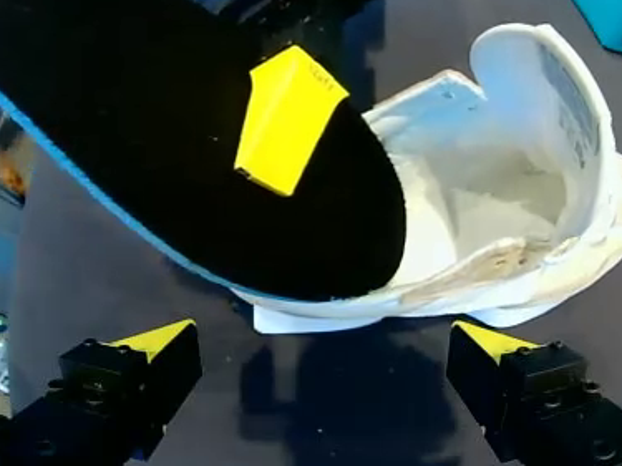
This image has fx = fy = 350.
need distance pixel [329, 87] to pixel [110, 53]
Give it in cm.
6.4 centimeters
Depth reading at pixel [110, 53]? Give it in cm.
6.5 centimeters
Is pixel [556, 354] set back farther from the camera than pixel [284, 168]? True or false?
false
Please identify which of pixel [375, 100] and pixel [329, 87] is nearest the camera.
pixel [329, 87]
